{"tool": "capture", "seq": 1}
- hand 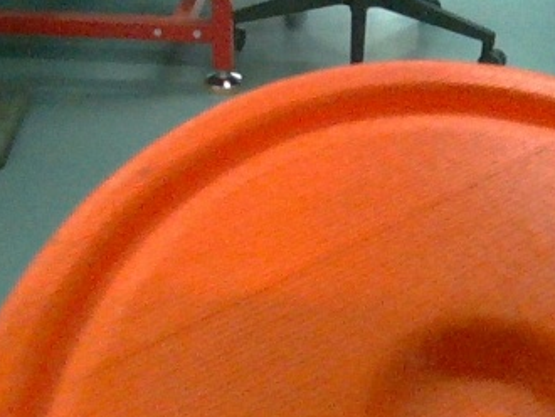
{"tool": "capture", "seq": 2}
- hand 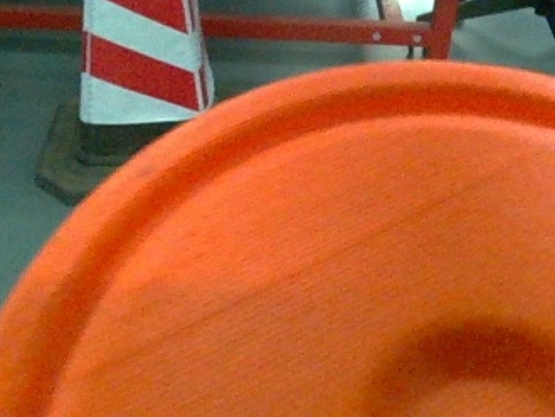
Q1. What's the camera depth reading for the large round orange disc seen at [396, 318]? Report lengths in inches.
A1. That's 3.5 inches.

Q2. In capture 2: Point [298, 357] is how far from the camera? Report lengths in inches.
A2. Its depth is about 3.5 inches.

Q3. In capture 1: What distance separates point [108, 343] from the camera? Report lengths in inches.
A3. 3.8 inches or so.

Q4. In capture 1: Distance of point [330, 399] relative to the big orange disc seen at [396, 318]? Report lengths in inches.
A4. My estimate is 0.6 inches.

